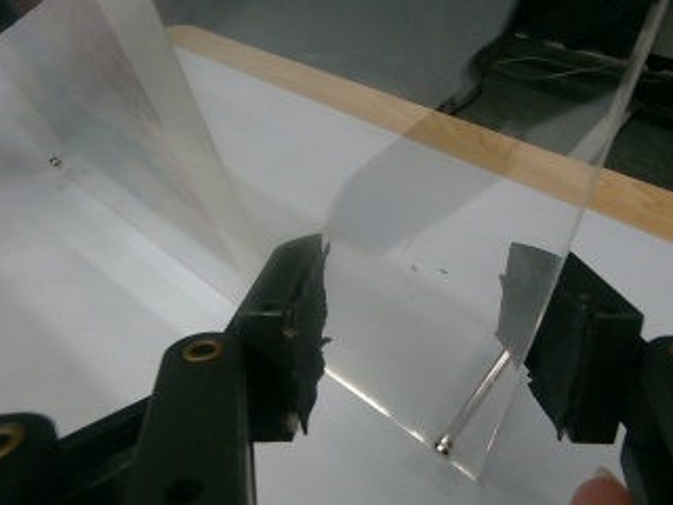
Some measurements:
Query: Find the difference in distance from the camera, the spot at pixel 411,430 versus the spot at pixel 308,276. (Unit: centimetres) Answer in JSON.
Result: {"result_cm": 10.1}
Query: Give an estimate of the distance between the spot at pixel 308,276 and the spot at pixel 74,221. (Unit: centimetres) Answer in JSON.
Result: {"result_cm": 26.4}
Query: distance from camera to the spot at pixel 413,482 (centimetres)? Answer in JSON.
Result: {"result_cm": 17.5}
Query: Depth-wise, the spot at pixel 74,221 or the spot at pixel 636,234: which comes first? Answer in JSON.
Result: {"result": "spot at pixel 636,234"}
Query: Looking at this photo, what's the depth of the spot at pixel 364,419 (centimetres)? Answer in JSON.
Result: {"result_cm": 19.5}
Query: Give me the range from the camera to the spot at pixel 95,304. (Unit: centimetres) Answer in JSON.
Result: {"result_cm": 25.0}
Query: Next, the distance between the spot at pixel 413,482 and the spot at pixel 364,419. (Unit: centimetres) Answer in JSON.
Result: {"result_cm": 3.2}
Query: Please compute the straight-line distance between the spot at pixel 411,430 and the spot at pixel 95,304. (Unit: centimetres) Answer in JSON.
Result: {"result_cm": 17.5}
